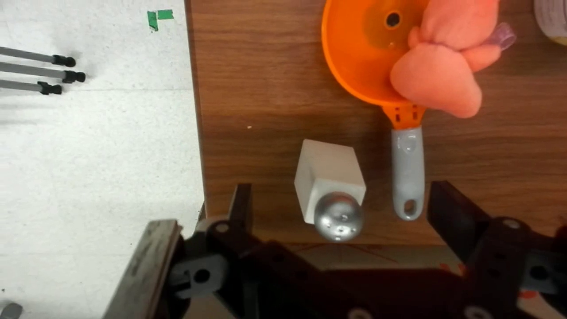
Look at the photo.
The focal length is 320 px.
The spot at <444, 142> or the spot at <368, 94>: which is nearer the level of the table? The spot at <444, 142>
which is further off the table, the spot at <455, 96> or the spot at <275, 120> The spot at <455, 96>
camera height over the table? 220 mm
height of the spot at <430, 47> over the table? 43 mm
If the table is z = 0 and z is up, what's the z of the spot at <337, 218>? 79 mm
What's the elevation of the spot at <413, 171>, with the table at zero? 37 mm
